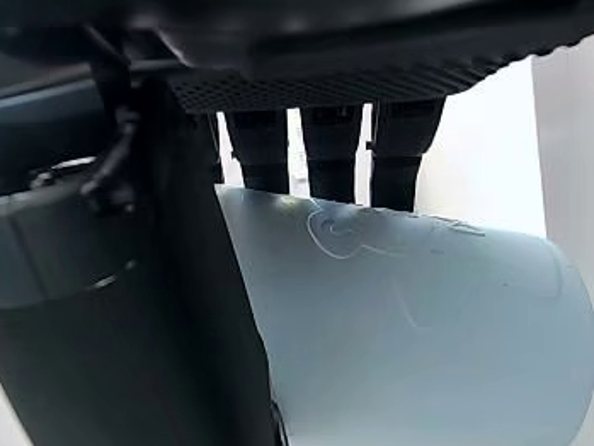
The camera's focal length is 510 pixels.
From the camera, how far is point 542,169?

approximately 34.5 cm

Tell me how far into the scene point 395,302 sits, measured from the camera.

approximately 13.2 cm

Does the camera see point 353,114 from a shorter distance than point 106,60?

nope

